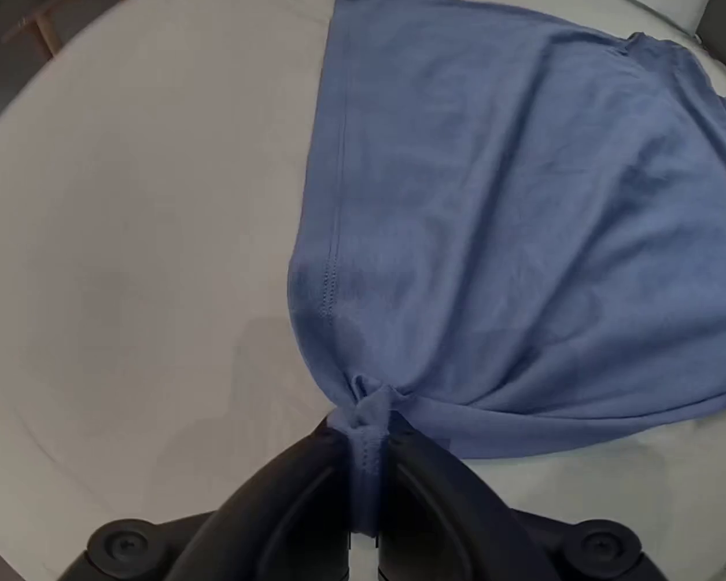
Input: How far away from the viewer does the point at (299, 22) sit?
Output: around 10.1 inches
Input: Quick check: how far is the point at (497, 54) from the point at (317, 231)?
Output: around 9.2 inches
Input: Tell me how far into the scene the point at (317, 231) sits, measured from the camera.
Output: around 6.3 inches
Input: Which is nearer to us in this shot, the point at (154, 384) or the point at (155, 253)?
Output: the point at (154, 384)
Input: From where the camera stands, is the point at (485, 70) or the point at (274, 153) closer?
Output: the point at (274, 153)
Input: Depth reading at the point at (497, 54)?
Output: around 8.7 inches
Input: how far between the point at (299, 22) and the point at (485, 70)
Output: around 7.7 inches
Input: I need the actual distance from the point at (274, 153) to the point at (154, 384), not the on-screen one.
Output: around 5.6 inches
